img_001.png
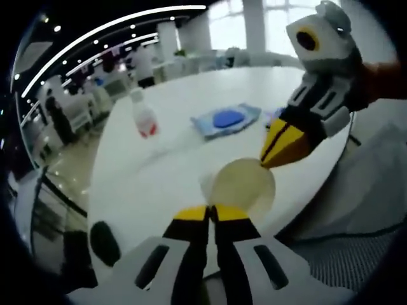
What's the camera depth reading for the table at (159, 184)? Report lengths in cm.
27.5 centimetres.

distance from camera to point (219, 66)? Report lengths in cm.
247.7 centimetres.

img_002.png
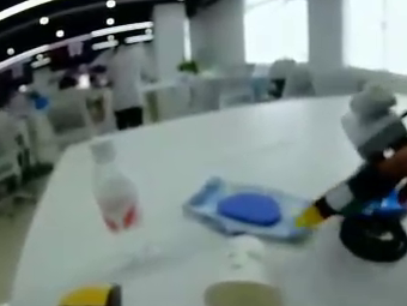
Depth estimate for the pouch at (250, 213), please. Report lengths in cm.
39.7 centimetres.

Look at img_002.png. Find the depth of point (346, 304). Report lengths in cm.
21.2 centimetres.

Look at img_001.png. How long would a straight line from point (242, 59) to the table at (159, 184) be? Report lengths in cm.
245.2 centimetres.

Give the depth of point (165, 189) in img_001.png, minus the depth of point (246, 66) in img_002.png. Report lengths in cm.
-253.0 centimetres.

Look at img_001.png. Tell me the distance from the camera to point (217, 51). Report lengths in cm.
220.1 centimetres.

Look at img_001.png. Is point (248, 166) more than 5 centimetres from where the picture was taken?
Yes.

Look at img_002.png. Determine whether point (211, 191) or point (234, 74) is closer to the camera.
Point (211, 191).

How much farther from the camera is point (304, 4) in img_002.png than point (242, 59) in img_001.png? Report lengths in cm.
112.4 centimetres.

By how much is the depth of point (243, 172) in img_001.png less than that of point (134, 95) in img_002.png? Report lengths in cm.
261.4 centimetres.

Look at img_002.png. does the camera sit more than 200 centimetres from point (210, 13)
Yes.

